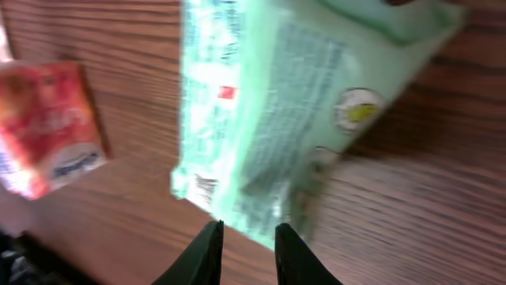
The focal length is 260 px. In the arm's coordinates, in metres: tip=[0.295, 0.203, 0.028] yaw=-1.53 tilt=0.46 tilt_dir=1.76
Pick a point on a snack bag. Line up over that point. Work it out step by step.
Snack bag: at (51, 143)
Going straight down, the gripper lands at: (282, 185)
Error right in the picture: about -0.135 m
Error up in the picture: about 0.002 m
Picture right, in the arm's axes = (cos(yaw), sin(yaw)) = (cos(-1.53), sin(-1.53)) = (0.041, -0.999)
Picture up, in the arm's axes = (-sin(yaw), cos(yaw)) = (0.999, 0.041)
Move = error right * picture right + error up * picture up = -0.135 * (0.041, -0.999) + 0.002 * (0.999, 0.041) = (-0.004, 0.135) m
New position = tip + move = (0.295, 0.203) + (-0.004, 0.135) = (0.291, 0.338) m
Distance to move = sqrt((-0.004)^2 + 0.135^2) = 0.135 m
Lined up before the move (within 0.02 m)? 0.135 >= 0.02, so no
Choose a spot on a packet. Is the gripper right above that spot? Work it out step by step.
Packet: at (301, 66)
Going straight down, the gripper lands at: (282, 185)
Error right in the picture: about 0.004 m
Error up in the picture: about 0.056 m
Picture right, in the arm's axes = (cos(yaw), sin(yaw)) = (cos(-1.53), sin(-1.53)) = (0.041, -0.999)
Picture up, in the arm's axes = (-sin(yaw), cos(yaw)) = (0.999, 0.041)
Move = error right * picture right + error up * picture up = 0.004 * (0.041, -0.999) + 0.056 * (0.999, 0.041) = (0.056, -0.002) m
New position = tip + move = (0.295, 0.203) + (0.056, -0.002) = (0.351, 0.201) m
Distance to move = sqrt(0.056^2 + (-0.002)^2) = 0.056 m
Lined up (within 0.02 m)? 0.056 >= 0.02, so no
